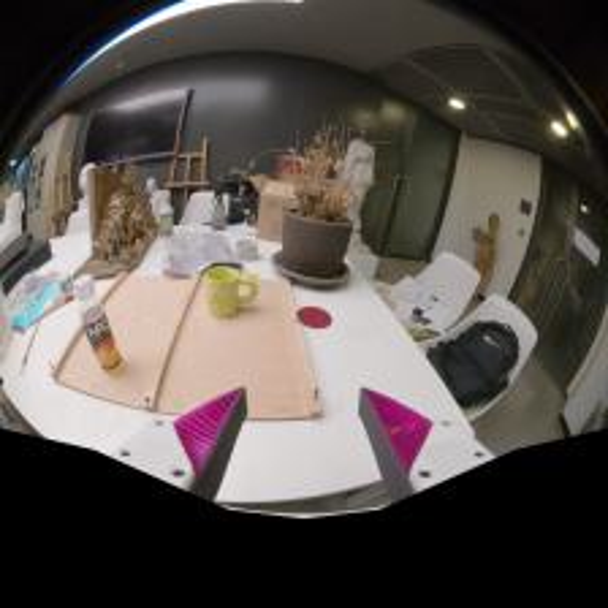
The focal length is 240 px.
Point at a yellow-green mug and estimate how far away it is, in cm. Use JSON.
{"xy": [223, 283], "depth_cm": 48.5}
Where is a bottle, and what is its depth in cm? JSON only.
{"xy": [218, 218], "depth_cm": 105.9}
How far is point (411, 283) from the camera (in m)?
1.457
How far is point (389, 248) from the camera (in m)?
3.547
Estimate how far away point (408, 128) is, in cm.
246.5
